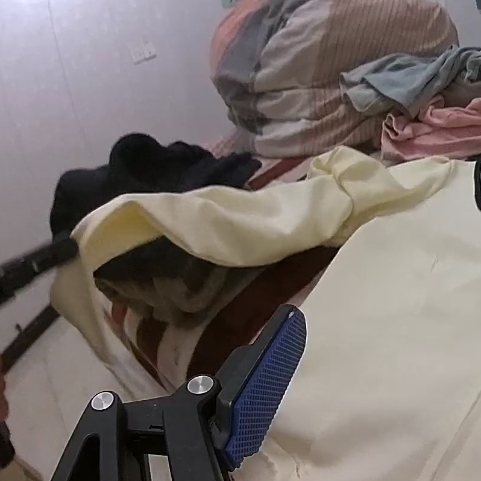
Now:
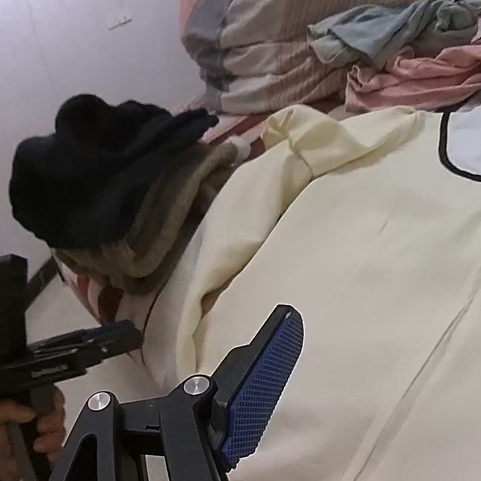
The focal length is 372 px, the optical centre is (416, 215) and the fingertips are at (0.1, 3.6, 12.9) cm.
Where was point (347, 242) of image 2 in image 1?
[399, 282]
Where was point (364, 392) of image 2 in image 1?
[426, 418]
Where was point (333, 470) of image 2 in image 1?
out of view
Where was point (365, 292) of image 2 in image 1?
[421, 327]
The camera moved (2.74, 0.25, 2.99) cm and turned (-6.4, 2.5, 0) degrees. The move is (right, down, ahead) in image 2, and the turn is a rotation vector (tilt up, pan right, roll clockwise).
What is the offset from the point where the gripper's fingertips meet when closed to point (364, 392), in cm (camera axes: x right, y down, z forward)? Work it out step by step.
Same point in image 1: (426, 418)
Lens distortion: too large to triangulate
Depth by eye ≈ 19.9 cm
Right of the camera ≈ -3.1 cm
Down from the camera ≈ 10.4 cm
From the fingertips = (right, down, depth) - fingertips = (-3.1, 10.4, 19.9) - (0.1, 3.6, 12.9) = (-3.2, 6.8, 7.0) cm
Between the fingers? no
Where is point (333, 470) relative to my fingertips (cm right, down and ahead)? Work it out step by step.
Same point in image 1: out of view, so can't triangulate
Depth by eye ≈ 17.0 cm
Right of the camera ≈ -4.7 cm
Down from the camera ≈ 14.4 cm
From the fingertips = (right, down, depth) - fingertips = (-4.7, 14.4, 17.0) - (0.1, 3.6, 12.9) = (-4.8, 10.8, 4.1) cm
Between the fingers? no
